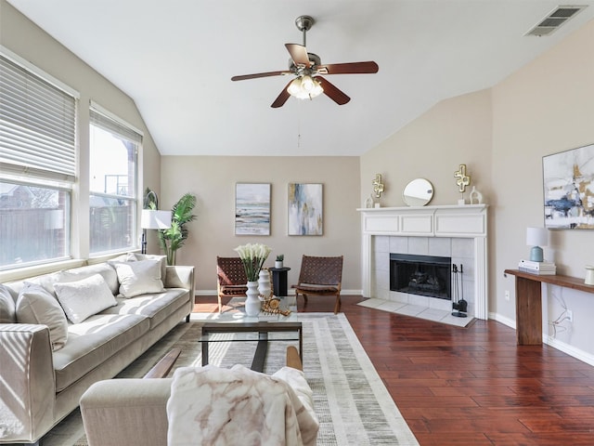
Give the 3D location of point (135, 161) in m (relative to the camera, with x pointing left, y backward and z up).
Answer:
(2.48, -4.75, 0.95)

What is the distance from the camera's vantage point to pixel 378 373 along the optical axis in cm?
272

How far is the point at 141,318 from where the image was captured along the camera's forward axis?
9.12ft

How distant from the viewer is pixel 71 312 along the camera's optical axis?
2.55 meters

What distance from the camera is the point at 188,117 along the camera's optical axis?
4.71m

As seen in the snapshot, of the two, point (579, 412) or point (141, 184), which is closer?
point (579, 412)

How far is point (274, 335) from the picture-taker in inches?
112

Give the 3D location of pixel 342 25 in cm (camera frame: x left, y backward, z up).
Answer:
(-44, -298, 191)

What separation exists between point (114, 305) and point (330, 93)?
291 centimetres

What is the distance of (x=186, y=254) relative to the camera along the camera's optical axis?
5.56 meters

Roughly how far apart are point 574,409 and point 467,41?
3410 mm

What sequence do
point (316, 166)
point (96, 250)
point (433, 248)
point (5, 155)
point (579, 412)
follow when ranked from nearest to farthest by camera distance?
point (579, 412) → point (5, 155) → point (96, 250) → point (433, 248) → point (316, 166)

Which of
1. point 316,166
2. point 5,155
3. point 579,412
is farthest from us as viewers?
point 316,166

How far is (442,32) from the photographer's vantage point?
3.11 meters

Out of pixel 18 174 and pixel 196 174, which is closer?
pixel 18 174

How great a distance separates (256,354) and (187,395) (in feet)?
6.80

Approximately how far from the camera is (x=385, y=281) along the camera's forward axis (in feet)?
17.2

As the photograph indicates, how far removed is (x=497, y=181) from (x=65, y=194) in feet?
17.1

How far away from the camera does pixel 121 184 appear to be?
4.36 metres

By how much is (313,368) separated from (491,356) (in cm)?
180

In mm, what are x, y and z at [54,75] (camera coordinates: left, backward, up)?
(2391, -3033, 1449)

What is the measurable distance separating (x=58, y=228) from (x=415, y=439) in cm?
368

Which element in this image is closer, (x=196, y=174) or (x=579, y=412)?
(x=579, y=412)
